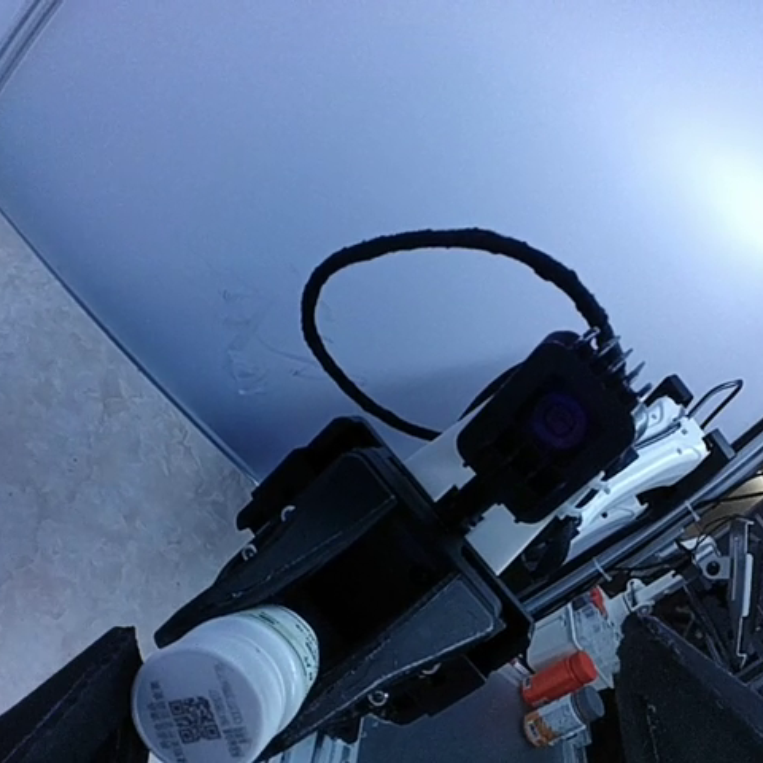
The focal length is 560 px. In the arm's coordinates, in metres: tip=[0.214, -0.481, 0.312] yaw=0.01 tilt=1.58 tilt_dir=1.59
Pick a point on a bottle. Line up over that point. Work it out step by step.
Bottle: pixel (216, 695)
Spot straight below the gripper: (309, 699)
Offset right in the picture ≈ -0.022 m
Offset up in the picture ≈ -0.012 m
Picture right, in the arm's axes = (cos(yaw), sin(yaw)) = (cos(0.01), sin(0.01)) = (1.000, 0.010)
Picture up, in the arm's axes = (-sin(yaw), cos(yaw)) = (-0.010, 1.000)
Move = offset right * picture right + offset up * picture up = -0.022 * (1.000, 0.010) + (-0.012) * (-0.010, 1.000) = (-0.022, -0.012) m
Goal = tip + move = (0.214, -0.481) + (-0.022, -0.012) = (0.192, -0.493) m
Distance to move = sqrt((-0.022)^2 + (-0.012)^2) = 0.025 m
Lined up already (within 0.02 m)? 0.025 >= 0.02, so no
